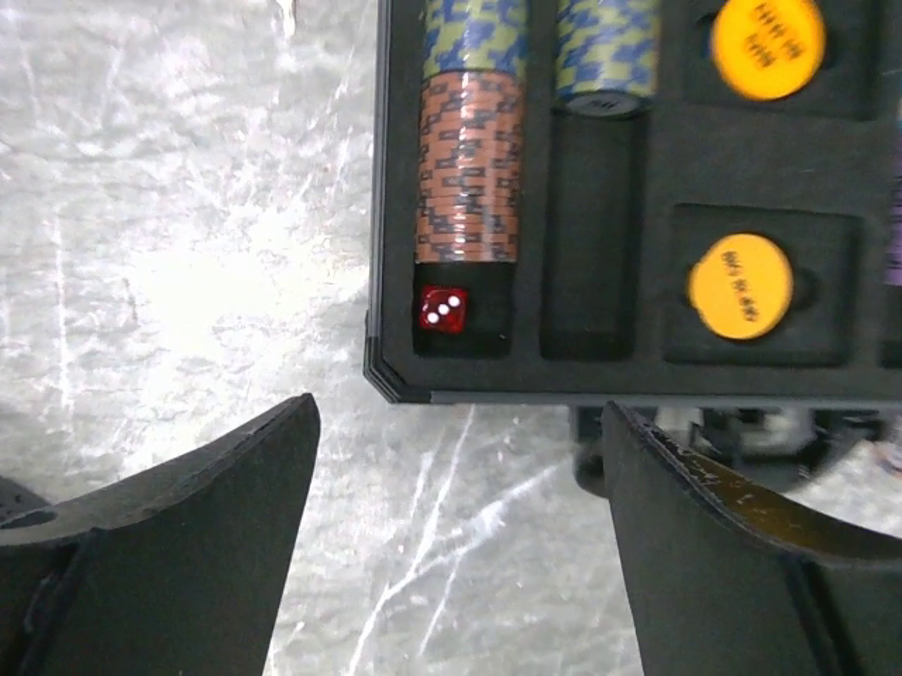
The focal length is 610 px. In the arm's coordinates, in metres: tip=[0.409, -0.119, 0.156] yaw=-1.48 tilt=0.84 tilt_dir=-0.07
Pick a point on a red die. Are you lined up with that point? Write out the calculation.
Red die: pixel (446, 302)
Spot straight below the gripper: (426, 369)
Offset right in the image ≈ 0.009 m
Offset up in the image ≈ 0.027 m
Image right, in the arm's axes = (cos(yaw), sin(yaw)) = (cos(-1.48), sin(-1.48)) = (0.091, -0.996)
Image up, in the arm's axes = (-sin(yaw), cos(yaw)) = (0.996, 0.091)
Move = offset right × image right + offset up × image up = 0.009 × (0.091, -0.996) + 0.027 × (0.996, 0.091) = (0.028, -0.007) m
New position = tip + move = (0.409, -0.119) + (0.028, -0.007) = (0.437, -0.126) m
Distance to move = √(0.028² + (-0.007)²) = 0.029 m
Lined up (within 0.02 m)? 0.029 ≥ 0.02, so no
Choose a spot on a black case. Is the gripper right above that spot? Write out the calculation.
Black case: pixel (694, 172)
Spot straight below the gripper: (426, 369)
Offset right in the image ≈ 0.109 m
Offset up in the image ≈ 0.081 m
Image right, in the arm's axes = (cos(yaw), sin(yaw)) = (cos(-1.48), sin(-1.48)) = (0.091, -0.996)
Image up, in the arm's axes = (-sin(yaw), cos(yaw)) = (0.996, 0.091)
Move = offset right × image right + offset up × image up = 0.109 × (0.091, -0.996) + 0.081 × (0.996, 0.091) = (0.091, -0.101) m
New position = tip + move = (0.409, -0.119) + (0.091, -0.101) = (0.500, -0.220) m
Distance to move = √(0.091² + (-0.101)²) = 0.136 m
Lined up (within 0.02 m)? 0.136 ≥ 0.02, so no
